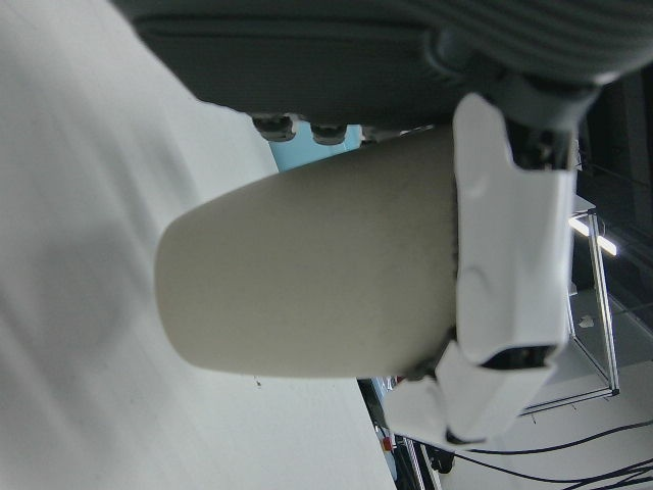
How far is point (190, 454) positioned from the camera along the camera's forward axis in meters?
0.208

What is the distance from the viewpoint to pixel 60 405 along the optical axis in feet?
0.481

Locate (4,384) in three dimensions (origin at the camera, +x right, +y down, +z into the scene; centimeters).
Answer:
(-8.9, 3.9, 13.0)

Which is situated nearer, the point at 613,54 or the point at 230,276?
the point at 613,54

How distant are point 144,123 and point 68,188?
0.090 meters

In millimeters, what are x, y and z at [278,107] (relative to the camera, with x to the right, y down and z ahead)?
(-11, -29, 100)

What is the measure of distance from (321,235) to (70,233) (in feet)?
0.376

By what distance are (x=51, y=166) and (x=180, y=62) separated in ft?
0.377

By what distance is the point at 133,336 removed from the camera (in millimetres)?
193

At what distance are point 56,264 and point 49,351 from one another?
0.101ft

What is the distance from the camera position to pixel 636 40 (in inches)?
2.44

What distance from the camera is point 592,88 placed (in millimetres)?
69

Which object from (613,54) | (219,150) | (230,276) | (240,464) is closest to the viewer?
(613,54)

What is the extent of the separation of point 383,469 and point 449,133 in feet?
2.179

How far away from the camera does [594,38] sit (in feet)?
0.202

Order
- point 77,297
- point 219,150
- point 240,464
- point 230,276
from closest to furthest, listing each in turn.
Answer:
point 230,276 < point 77,297 < point 240,464 < point 219,150

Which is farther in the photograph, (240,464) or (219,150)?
(219,150)

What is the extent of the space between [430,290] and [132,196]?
171 millimetres

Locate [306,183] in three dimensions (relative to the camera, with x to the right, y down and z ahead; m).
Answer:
(-0.005, -0.015, 0.116)

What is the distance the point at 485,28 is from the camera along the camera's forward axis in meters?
0.064

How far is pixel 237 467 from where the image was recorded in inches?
9.69

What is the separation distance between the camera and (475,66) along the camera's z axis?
7.7cm
